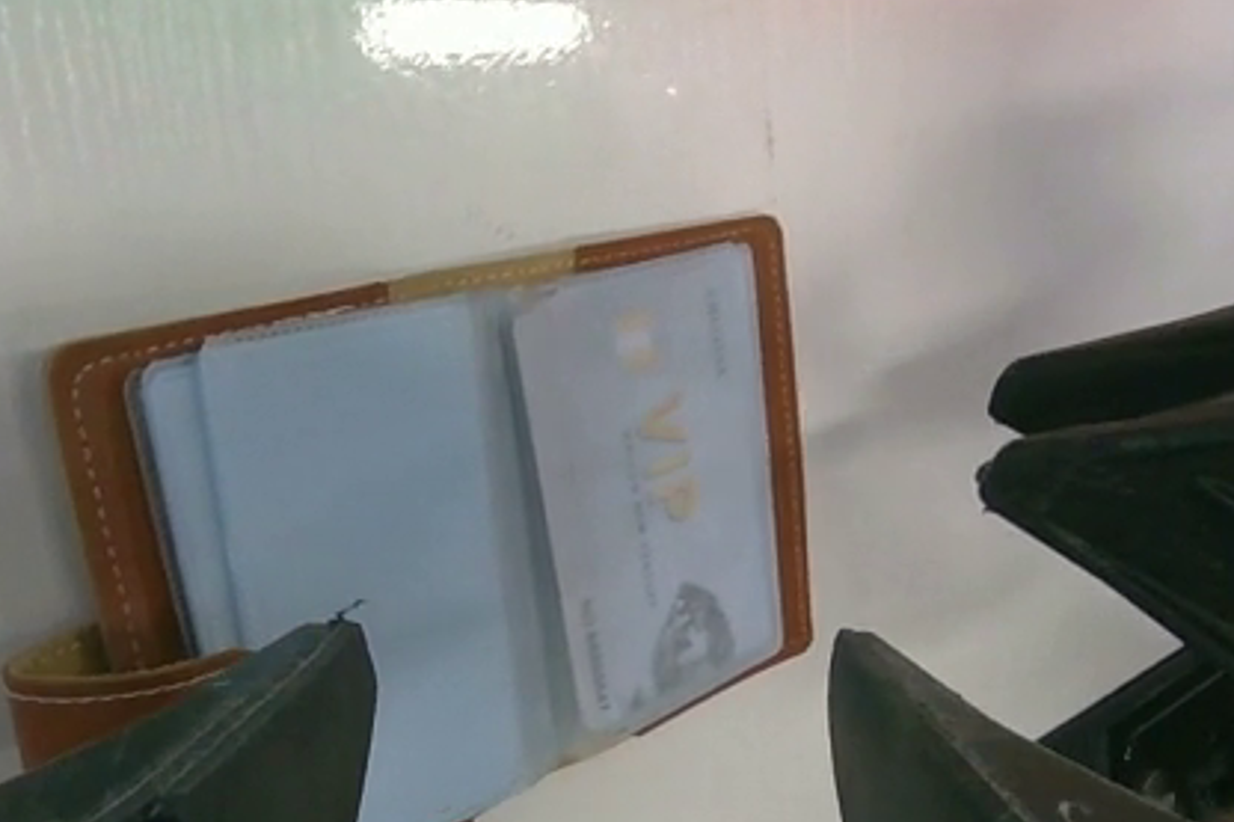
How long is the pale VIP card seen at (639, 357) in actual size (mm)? ~93 mm
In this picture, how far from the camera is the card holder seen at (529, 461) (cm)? ~21 cm
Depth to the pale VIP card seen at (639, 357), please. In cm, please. ~23 cm
